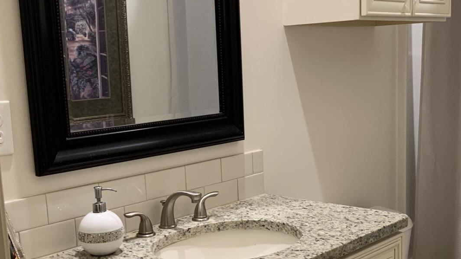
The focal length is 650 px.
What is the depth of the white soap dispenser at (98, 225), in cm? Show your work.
Edge pixels: (100, 186), (100, 256)
Real span ≈ 17.2 cm
Span in pixels = 256 − 186 = 70 px
Depth = focal length × real span / span in pixels = 650 × 17.2 / 70 = 159.7 cm
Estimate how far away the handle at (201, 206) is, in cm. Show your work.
Edge pixels: (210, 192), (197, 222)
Real span ≈ 9.6 cm
Span in pixels = √((210 − 197)² + (222 − 192)²) = 33 px
Depth = focal length × real span / span in pixels = 650 × 9.6 / 33 = 189.1 cm
